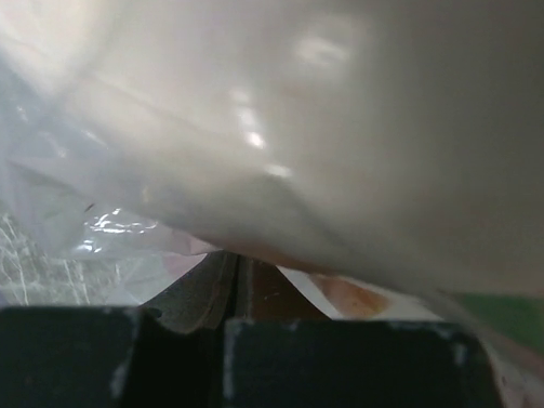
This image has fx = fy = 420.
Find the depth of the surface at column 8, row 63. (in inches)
~7.1 in
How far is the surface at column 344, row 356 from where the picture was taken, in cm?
~3.2 cm
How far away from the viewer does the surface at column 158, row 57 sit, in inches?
~6.1 in
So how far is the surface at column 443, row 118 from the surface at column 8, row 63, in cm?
~18.2 cm
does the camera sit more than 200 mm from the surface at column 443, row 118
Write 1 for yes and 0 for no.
0
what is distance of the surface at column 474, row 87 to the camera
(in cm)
~13.0 cm
